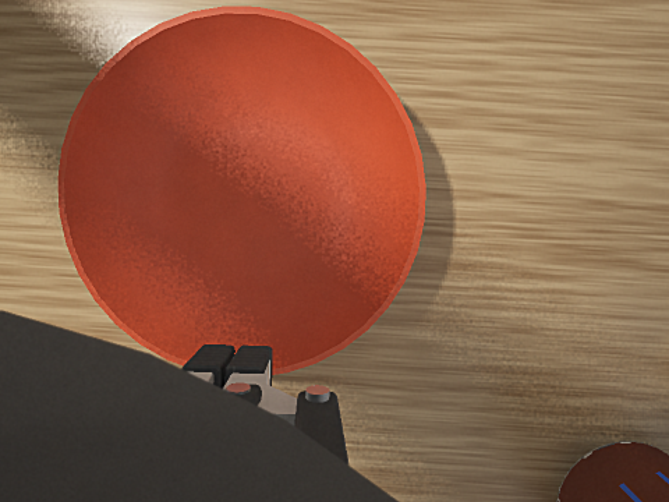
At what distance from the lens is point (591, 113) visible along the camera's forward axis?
8.86 inches

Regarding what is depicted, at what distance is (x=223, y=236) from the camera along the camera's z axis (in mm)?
227

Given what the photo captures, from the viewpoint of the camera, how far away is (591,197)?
0.230 m

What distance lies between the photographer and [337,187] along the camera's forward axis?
0.737 ft

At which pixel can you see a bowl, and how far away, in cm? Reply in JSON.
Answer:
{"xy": [241, 187], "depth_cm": 22.4}

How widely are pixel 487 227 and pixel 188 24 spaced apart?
17.6 centimetres

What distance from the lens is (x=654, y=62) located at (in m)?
0.222

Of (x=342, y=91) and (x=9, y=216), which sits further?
(x=9, y=216)

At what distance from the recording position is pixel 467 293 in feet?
0.775

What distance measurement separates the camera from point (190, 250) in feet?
0.748

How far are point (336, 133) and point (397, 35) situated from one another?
0.060 m

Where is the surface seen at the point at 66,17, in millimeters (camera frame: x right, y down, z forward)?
(-138, -120, 216)

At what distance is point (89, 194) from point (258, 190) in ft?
0.263

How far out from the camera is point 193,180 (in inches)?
8.79

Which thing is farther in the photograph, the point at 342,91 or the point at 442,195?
the point at 442,195

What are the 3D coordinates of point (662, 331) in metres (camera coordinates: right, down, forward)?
(0.180, 0.044, 0.240)

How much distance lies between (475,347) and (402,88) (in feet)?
0.477
